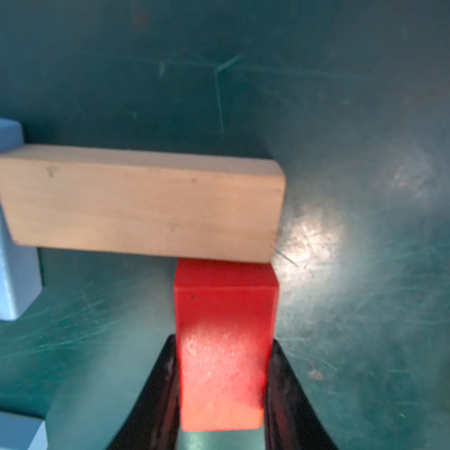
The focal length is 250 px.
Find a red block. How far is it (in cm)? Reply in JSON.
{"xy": [225, 294], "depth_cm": 7.0}
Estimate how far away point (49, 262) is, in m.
0.09
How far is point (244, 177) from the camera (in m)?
0.06
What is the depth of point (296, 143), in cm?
7.5
